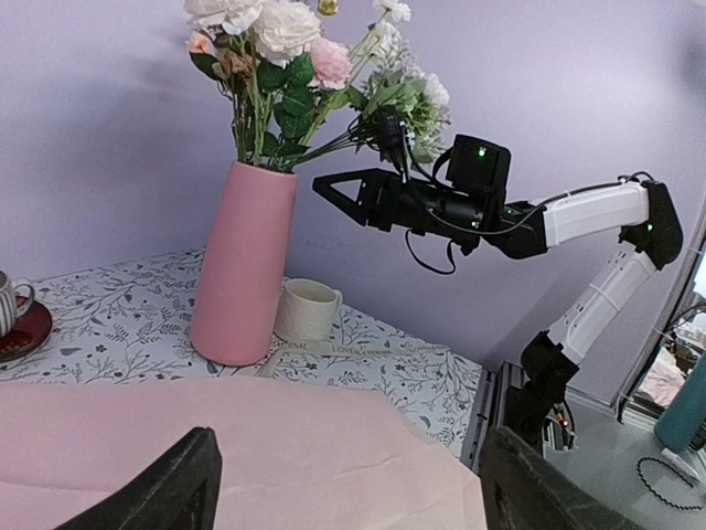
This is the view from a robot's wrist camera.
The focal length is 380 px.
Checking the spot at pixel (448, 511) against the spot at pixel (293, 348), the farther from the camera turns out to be the spot at pixel (293, 348).
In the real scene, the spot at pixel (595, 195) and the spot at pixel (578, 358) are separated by 237 millimetres, point to point.
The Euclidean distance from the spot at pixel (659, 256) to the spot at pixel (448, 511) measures 437 millimetres.
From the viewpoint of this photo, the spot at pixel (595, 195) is 410 millimetres away.
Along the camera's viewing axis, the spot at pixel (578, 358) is 473 millimetres out.
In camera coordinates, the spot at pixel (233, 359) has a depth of 484 millimetres.
